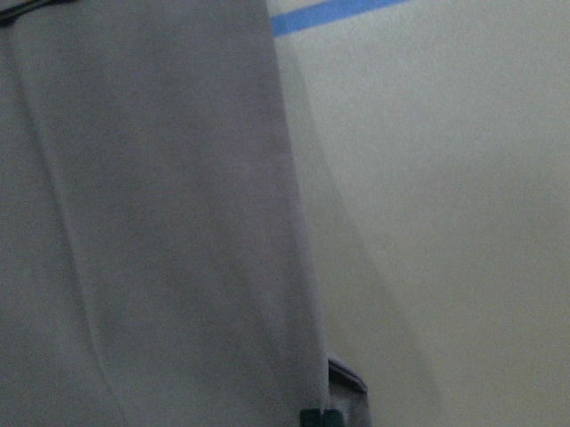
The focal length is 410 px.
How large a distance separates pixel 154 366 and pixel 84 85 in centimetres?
13.8

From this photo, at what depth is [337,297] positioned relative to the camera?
0.608 feet

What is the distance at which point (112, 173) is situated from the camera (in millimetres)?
196

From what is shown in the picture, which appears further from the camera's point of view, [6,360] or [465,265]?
[6,360]

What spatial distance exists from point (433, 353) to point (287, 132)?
118 mm

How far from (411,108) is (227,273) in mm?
110

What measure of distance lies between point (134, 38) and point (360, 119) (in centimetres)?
11.3

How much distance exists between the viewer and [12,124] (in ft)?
0.66

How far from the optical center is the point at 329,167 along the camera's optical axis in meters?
0.19

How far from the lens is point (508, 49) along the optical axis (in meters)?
0.18

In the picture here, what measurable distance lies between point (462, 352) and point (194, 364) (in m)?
0.12

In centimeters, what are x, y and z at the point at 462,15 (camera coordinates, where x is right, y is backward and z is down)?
(7.8, -18.2, -8.7)

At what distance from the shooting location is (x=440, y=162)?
0.18m

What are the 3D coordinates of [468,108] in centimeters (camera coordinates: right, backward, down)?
(8.0, -18.1, -4.6)

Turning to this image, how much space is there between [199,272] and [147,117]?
7.7cm

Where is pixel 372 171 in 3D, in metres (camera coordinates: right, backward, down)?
(0.039, -0.185, -0.018)

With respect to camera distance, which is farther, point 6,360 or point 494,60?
point 6,360

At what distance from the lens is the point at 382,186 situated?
0.18m

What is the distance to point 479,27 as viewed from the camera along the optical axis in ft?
0.59

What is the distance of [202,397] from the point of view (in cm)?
18.4
